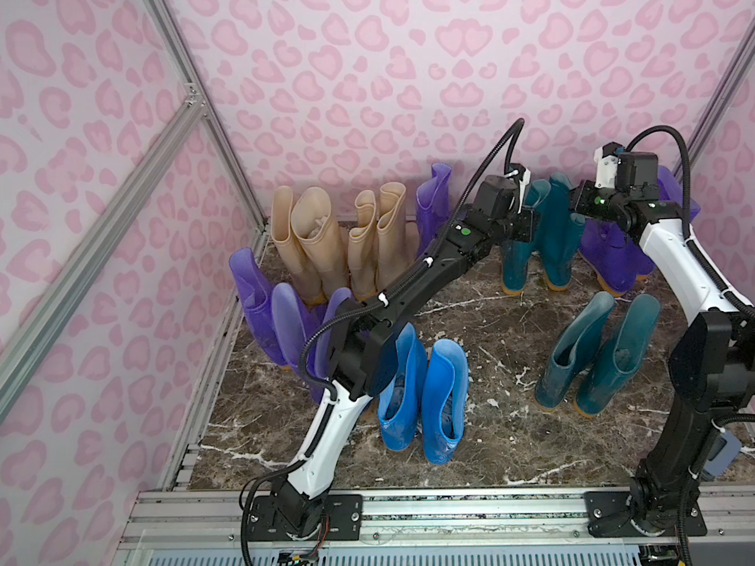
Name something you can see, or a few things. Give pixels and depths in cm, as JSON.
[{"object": "beige rain boot held", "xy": [363, 238], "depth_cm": 84.7}, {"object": "blue rain boot lying", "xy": [444, 377], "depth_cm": 65.6}, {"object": "aluminium corner frame post", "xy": [195, 105], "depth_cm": 91.9}, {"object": "purple rain boot lying", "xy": [432, 196], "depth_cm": 89.9}]
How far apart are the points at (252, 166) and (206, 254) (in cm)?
27.1
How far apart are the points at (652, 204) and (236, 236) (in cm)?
103.2
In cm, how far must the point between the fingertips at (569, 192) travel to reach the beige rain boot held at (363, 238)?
45.4
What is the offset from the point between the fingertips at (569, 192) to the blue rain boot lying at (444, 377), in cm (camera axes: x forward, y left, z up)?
-25.7, 27.7, -32.8
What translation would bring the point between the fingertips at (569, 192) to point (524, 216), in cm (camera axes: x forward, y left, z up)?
-12.0, 12.2, -6.2
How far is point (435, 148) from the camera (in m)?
1.096
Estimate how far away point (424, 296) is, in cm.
61.9
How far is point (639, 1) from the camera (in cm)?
83.7
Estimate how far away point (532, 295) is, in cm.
106.3
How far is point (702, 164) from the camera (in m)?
1.072
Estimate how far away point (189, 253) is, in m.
0.948
